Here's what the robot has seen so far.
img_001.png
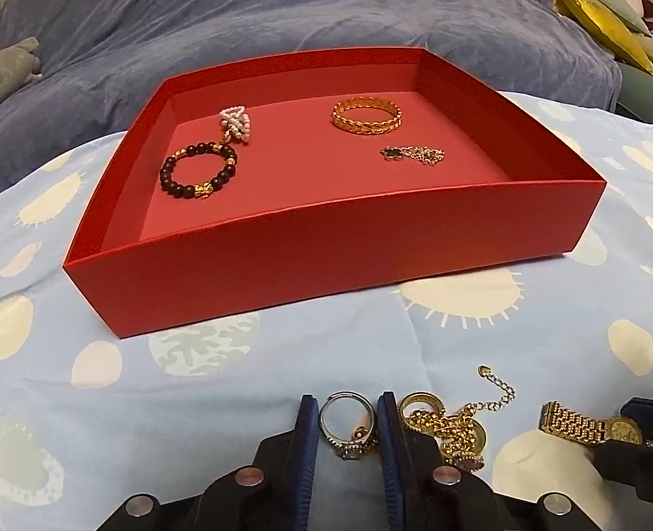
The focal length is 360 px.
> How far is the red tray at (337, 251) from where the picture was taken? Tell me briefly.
139 mm or so.
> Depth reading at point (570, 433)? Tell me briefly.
Estimated at 105 mm.
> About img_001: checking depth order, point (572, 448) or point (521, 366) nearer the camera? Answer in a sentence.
I'd say point (572, 448).
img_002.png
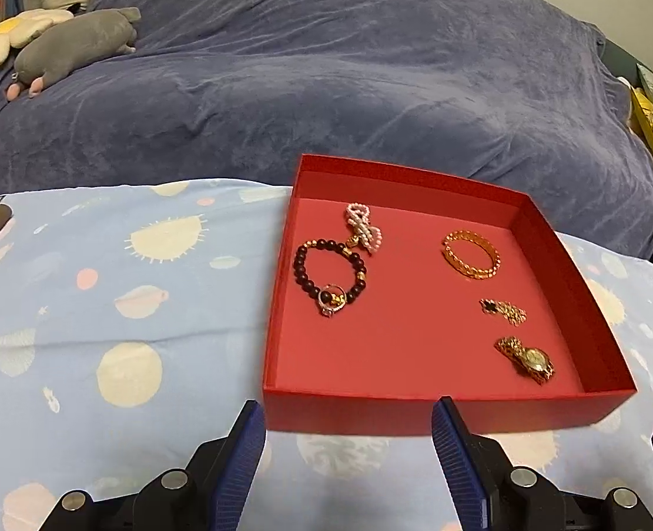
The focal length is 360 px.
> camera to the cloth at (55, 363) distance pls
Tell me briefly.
Close to 188 mm.
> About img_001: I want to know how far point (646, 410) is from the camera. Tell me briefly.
Estimated at 95 mm.
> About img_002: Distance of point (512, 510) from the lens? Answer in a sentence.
That's 58 mm.
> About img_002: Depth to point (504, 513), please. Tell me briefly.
58 mm, roughly.
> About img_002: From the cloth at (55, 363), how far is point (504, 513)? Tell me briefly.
~257 mm
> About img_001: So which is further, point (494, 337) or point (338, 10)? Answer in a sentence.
Point (338, 10) is further away.
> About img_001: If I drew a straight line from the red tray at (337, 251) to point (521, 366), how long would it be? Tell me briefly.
Somewhere around 88 mm.
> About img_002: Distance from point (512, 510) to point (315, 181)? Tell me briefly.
Approximately 323 mm.
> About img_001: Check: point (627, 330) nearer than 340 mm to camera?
Yes.
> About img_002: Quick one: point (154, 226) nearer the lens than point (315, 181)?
Yes.
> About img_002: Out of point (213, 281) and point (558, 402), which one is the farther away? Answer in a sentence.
The farther one is point (213, 281).
